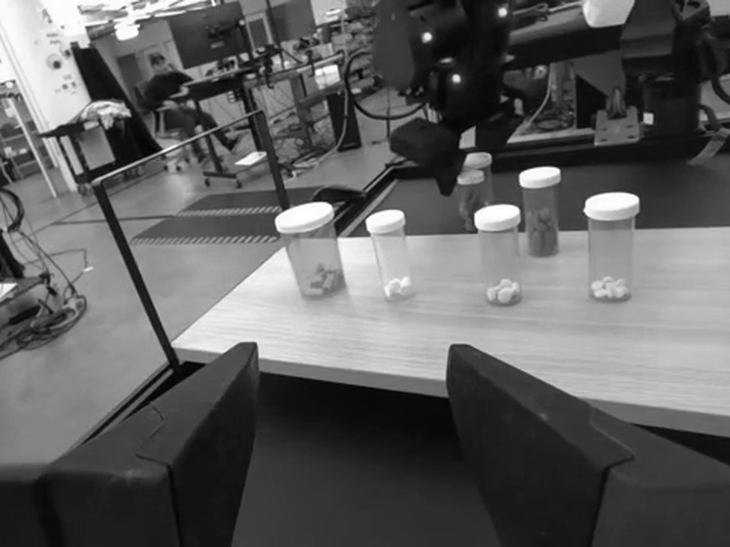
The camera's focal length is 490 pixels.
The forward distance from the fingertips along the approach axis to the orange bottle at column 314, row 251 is 27.0 cm.
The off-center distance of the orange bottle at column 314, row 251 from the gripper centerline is 0.8 cm left.
